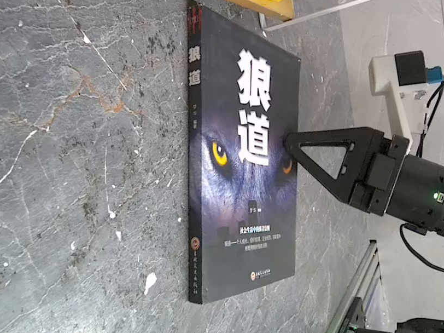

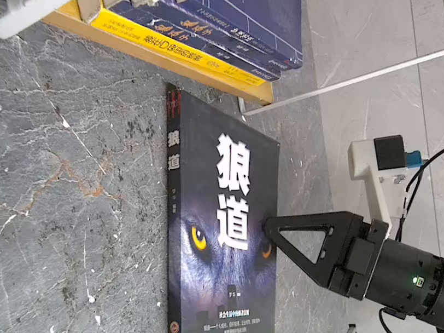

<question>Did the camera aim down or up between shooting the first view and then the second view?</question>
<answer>up</answer>
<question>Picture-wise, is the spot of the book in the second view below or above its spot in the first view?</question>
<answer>below</answer>
